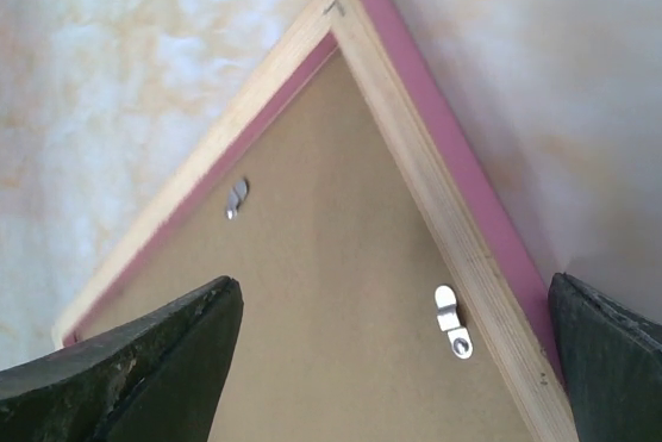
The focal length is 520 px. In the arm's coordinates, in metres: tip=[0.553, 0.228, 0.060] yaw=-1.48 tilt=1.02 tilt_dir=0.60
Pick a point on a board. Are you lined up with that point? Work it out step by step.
Board: pixel (360, 414)
Spot straight below the gripper: (446, 274)
Gap right in the picture ≈ -0.041 m
Gap up in the picture ≈ -0.058 m
Picture right, in the arm's axes = (cos(yaw), sin(yaw)) = (cos(-1.48), sin(-1.48)) = (0.091, -0.996)
Picture up, in the arm's axes = (-sin(yaw), cos(yaw)) = (0.996, 0.091)
Move = gap right * picture right + gap up * picture up = -0.041 * (0.091, -0.996) + (-0.058) * (0.996, 0.091) = (-0.061, 0.036) m
Goal = tip + move = (0.553, 0.228) + (-0.061, 0.036) = (0.492, 0.264) m
Length of the move = sqrt((-0.061)^2 + 0.036^2) = 0.071 m
Lined up (within 0.02 m)? 0.071 >= 0.02, so no
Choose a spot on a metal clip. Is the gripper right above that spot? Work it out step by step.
Metal clip: pixel (447, 317)
Spot straight below the gripper: (446, 274)
Gap right in the picture ≈ 0.001 m
Gap up in the picture ≈ -0.013 m
Picture right, in the arm's axes = (cos(yaw), sin(yaw)) = (cos(-1.48), sin(-1.48)) = (0.091, -0.996)
Picture up, in the arm's axes = (-sin(yaw), cos(yaw)) = (0.996, 0.091)
Move = gap right * picture right + gap up * picture up = 0.001 * (0.091, -0.996) + (-0.013) * (0.996, 0.091) = (-0.013, -0.002) m
Goal = tip + move = (0.553, 0.228) + (-0.013, -0.002) = (0.540, 0.226) m
Length of the move = sqrt((-0.013)^2 + (-0.002)^2) = 0.013 m
Lined up (within 0.02 m)? 0.013 < 0.02, so yes
